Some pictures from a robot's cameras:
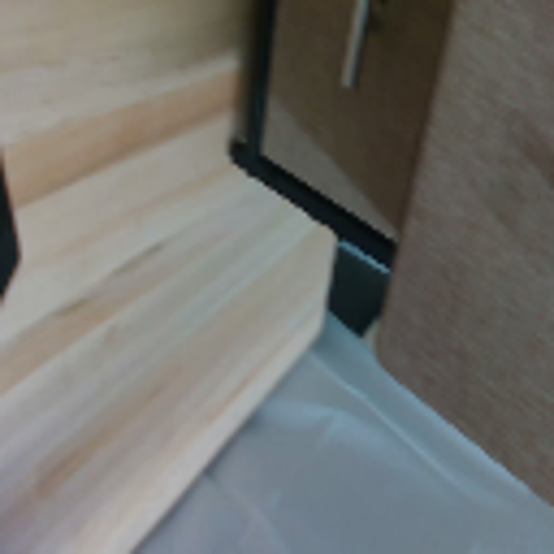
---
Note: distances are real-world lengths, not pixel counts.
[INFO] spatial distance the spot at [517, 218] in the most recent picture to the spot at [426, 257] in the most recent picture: 5.1 centimetres
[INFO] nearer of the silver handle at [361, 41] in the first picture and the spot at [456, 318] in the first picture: The spot at [456, 318] in the first picture
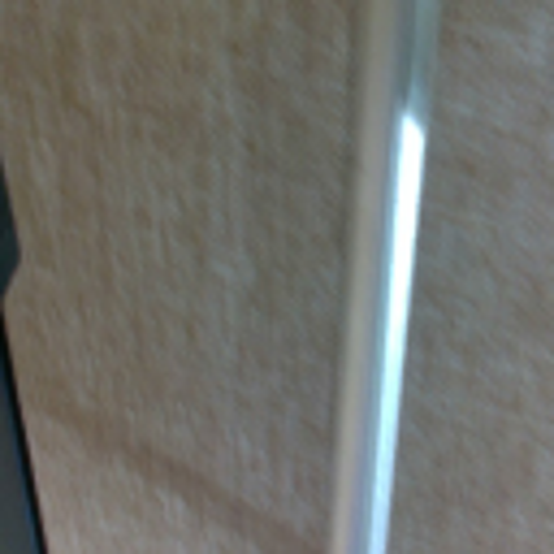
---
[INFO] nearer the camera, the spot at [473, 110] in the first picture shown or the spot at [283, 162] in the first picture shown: The spot at [473, 110] in the first picture shown
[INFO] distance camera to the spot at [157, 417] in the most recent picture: 14.7 centimetres
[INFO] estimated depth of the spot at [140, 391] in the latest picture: 14.5 centimetres
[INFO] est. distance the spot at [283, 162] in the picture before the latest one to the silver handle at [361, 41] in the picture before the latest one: 10.7 centimetres
